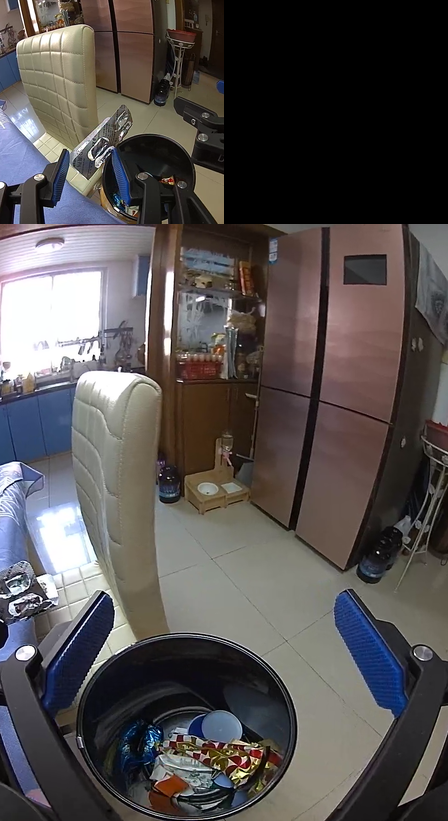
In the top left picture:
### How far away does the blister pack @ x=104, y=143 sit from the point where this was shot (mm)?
113 mm

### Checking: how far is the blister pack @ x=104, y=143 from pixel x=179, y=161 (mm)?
302 mm

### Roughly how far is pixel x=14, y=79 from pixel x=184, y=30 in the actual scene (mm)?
3407 mm

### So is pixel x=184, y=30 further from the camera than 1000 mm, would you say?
Yes

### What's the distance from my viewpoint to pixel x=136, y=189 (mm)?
69 mm

